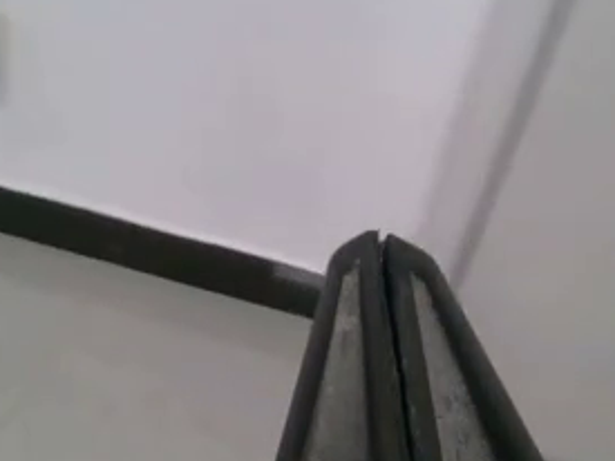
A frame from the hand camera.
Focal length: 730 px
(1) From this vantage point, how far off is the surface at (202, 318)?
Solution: 967mm
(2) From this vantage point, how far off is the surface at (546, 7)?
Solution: 502mm
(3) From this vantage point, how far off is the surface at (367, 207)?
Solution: 936mm
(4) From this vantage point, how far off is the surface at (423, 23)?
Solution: 815mm
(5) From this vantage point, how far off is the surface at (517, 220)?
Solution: 590mm
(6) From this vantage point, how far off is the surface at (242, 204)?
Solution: 964mm
